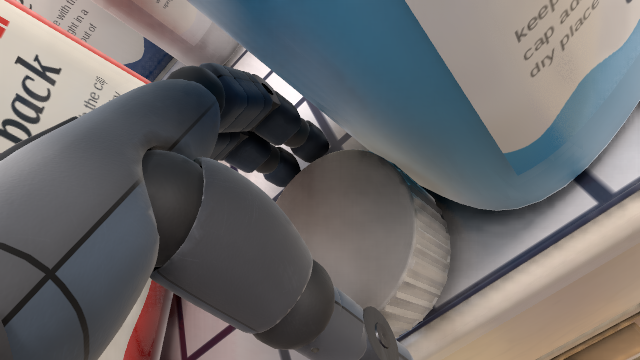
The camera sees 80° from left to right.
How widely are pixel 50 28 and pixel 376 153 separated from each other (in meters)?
0.192

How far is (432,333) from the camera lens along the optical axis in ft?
0.479

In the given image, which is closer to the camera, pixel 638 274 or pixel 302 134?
pixel 302 134

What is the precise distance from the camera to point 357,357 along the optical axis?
98 mm

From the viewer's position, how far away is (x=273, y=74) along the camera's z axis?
27.8cm

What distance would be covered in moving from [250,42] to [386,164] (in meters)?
0.071

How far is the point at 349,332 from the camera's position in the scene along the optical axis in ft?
0.315

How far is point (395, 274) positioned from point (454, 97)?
0.065 m

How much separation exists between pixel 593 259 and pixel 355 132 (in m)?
0.093

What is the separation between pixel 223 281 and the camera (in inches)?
2.89

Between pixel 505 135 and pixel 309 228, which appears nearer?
pixel 505 135

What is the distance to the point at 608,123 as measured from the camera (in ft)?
0.378

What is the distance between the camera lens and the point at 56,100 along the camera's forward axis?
7.68 inches

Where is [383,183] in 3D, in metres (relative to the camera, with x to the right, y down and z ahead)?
(0.024, 0.001, 0.141)

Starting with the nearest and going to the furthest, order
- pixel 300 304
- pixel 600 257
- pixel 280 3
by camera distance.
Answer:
1. pixel 280 3
2. pixel 300 304
3. pixel 600 257

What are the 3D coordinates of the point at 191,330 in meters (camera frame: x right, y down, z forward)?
(-0.077, 0.090, 0.227)

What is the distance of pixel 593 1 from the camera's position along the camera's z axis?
7.7 cm

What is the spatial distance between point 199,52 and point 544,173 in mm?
279

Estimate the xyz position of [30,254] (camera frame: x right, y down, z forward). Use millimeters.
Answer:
(-35, 9, 46)

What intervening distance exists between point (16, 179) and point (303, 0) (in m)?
0.050

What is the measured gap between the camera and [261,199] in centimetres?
8.0

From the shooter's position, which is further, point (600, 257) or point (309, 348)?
point (600, 257)

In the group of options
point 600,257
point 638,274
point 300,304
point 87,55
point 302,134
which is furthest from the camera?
point 87,55
